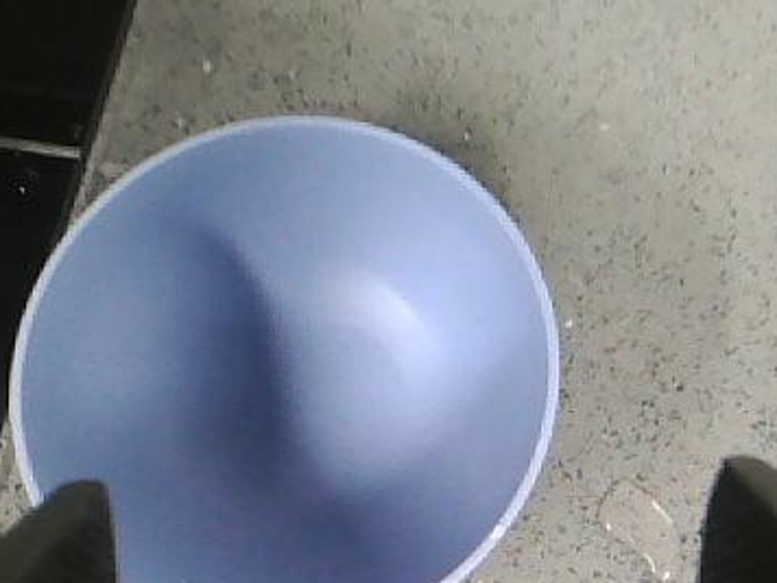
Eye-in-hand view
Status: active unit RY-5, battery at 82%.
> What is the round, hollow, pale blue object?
It is a bowl.
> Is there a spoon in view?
No, there is no spoon in view.
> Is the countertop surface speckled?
Yes, with dark flecks.
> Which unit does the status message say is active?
Unit RY-5
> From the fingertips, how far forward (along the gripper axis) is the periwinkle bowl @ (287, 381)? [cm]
21.8
